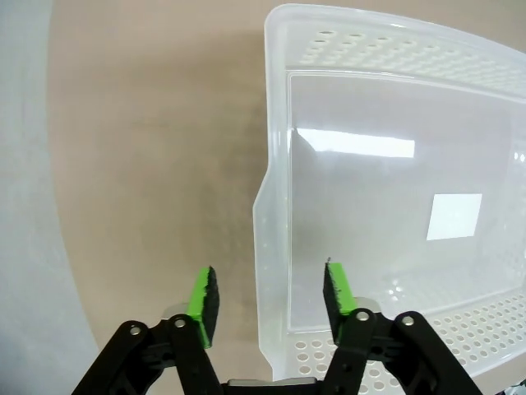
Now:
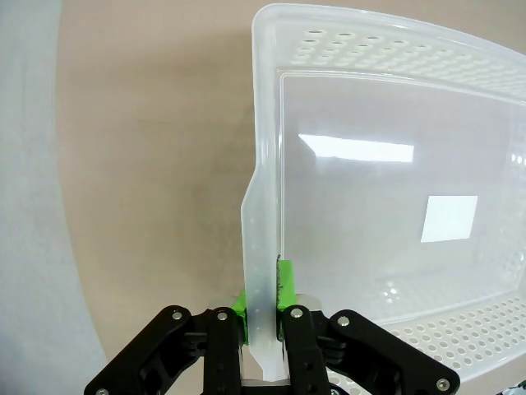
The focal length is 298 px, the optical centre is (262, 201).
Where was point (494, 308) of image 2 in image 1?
[498, 305]
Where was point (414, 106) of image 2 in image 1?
[419, 104]
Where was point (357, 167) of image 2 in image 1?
[363, 165]
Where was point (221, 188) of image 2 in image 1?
[228, 186]
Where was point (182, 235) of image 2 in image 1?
[187, 234]
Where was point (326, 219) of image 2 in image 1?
[333, 217]
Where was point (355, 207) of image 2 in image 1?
[362, 205]
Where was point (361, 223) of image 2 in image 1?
[367, 221]
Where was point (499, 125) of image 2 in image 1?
[502, 123]
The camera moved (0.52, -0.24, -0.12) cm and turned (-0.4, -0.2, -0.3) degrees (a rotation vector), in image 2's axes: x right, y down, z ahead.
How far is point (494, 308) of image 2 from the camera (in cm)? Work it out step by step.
In image 1: (498, 305)
Lens distortion: too large to triangulate
Estimated depth ≈ 21.1 cm
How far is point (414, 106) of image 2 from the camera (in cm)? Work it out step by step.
In image 1: (419, 104)
Lens distortion: too large to triangulate
Estimated depth ≈ 17.0 cm
